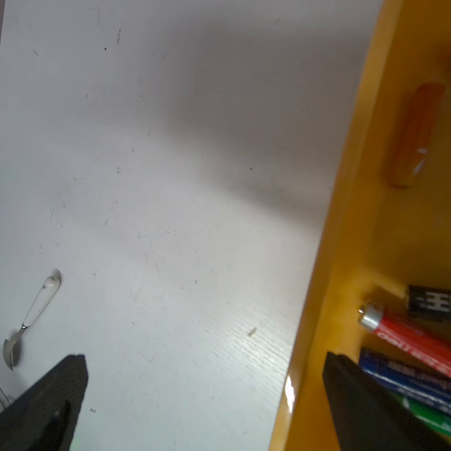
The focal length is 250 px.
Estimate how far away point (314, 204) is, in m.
0.14
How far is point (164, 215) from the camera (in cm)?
19.9
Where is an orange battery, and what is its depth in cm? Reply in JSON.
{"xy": [421, 115], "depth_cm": 11.6}
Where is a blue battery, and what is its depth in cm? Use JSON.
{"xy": [431, 389], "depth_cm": 11.3}
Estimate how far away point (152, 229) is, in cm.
20.5
